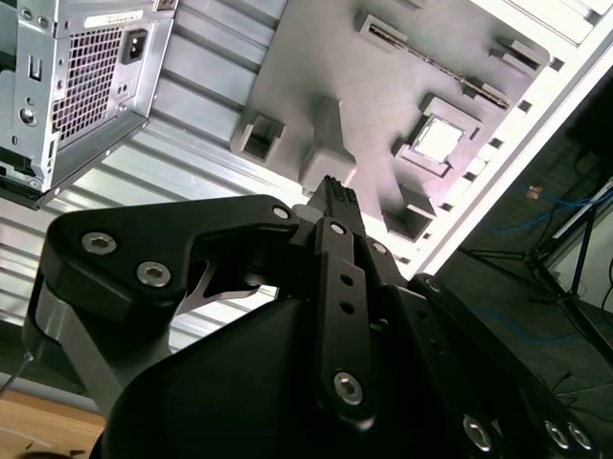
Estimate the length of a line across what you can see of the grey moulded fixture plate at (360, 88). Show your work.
True size ≈ 21.7 cm
Edge pixels: (276, 33), (479, 150)
Apparent size = √((479 - 276)² + (150 - 33)²) = 234 px
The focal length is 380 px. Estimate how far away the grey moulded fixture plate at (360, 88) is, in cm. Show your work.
Distance from the camera = focal length × true size / apparent size = 380 × 21.7 / 234 = 35.2 cm
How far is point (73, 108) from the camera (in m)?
0.243
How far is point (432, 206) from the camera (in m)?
0.398
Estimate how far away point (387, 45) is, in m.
0.317
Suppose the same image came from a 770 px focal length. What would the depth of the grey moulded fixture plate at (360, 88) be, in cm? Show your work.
Distance from the camera = focal length × true size / apparent size = 770 × 21.7 / 234 = 71.4 cm
